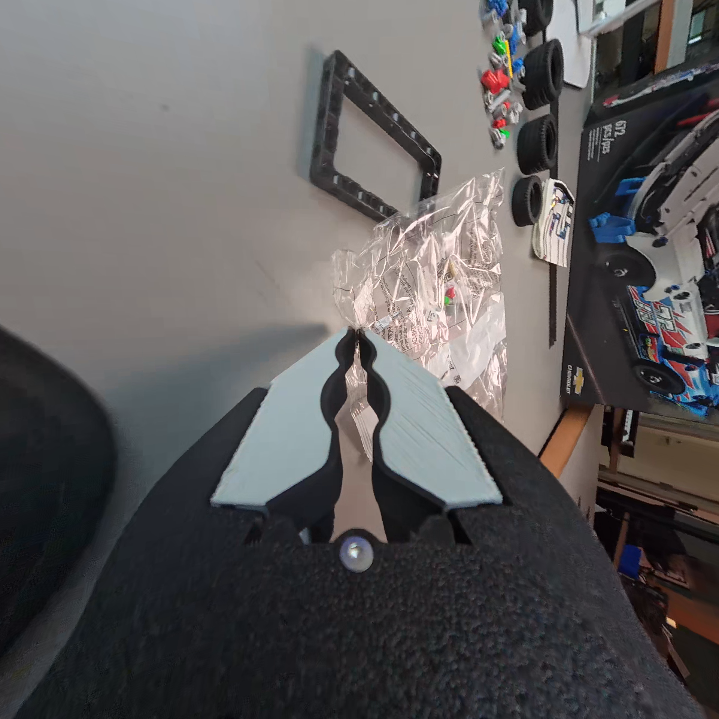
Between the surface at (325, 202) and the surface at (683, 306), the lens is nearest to the surface at (325, 202).
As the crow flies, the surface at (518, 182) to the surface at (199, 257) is 30 cm.
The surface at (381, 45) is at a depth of 16 cm.
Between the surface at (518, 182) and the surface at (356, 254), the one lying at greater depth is the surface at (518, 182).
